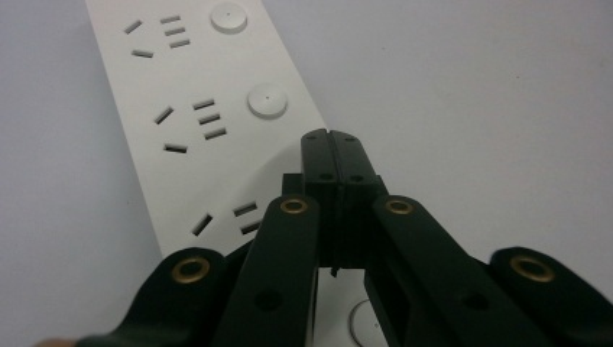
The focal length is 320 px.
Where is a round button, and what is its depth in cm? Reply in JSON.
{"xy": [268, 101], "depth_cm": 11.8}
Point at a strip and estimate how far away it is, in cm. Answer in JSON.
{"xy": [194, 109], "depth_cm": 11.4}
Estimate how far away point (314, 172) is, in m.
0.085
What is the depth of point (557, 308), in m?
0.053
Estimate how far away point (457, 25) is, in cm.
19.2
